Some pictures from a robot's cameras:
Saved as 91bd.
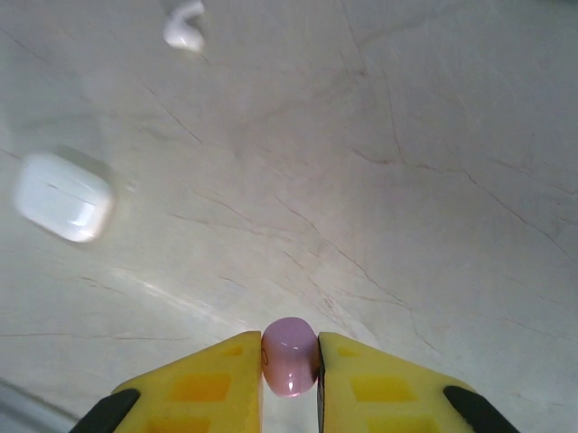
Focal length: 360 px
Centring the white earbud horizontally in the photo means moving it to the right.
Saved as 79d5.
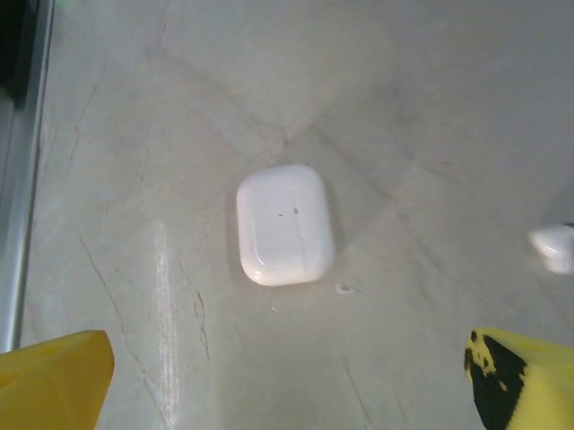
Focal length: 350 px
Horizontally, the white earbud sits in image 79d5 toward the right.
